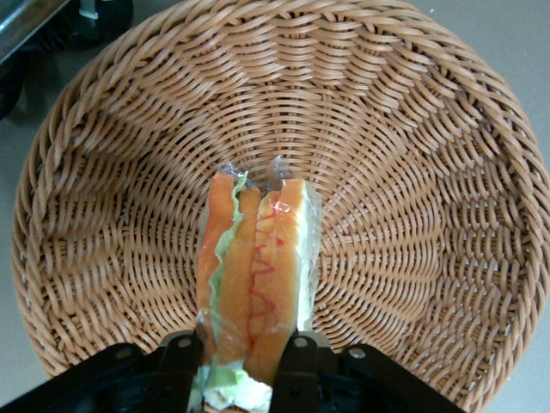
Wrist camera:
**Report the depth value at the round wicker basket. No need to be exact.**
9 in

